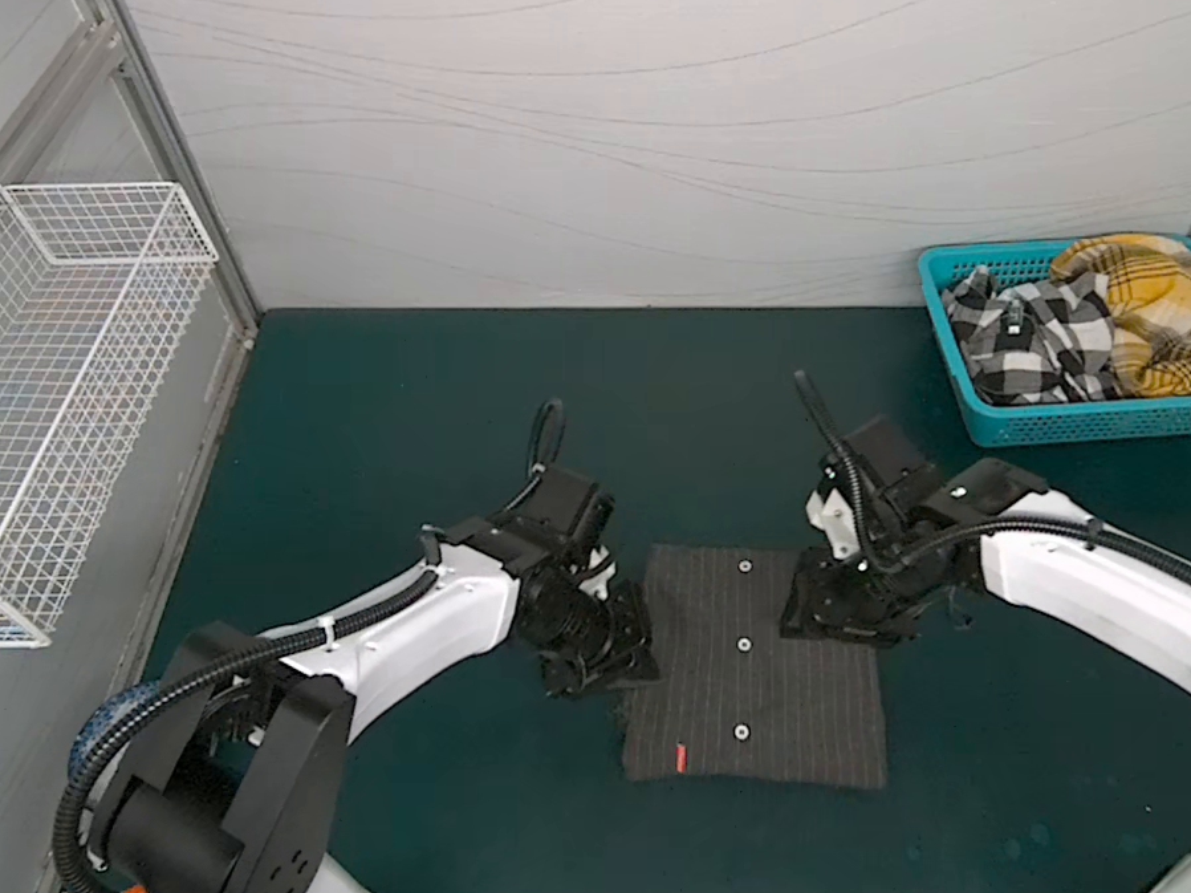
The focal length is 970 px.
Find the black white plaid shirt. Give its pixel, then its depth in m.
(1044, 341), 1.086 m
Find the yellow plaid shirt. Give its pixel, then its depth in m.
(1165, 301), 1.081 m
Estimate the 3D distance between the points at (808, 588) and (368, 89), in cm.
69.6
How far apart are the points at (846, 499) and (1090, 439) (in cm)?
50.6
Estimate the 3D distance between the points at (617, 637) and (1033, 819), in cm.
40.3
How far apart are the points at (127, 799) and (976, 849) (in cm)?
66.4
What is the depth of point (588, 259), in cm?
121.0
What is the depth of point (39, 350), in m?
0.767
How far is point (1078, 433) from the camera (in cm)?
108.3
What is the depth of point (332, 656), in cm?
50.0
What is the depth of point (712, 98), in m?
1.035
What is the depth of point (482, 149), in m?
1.093
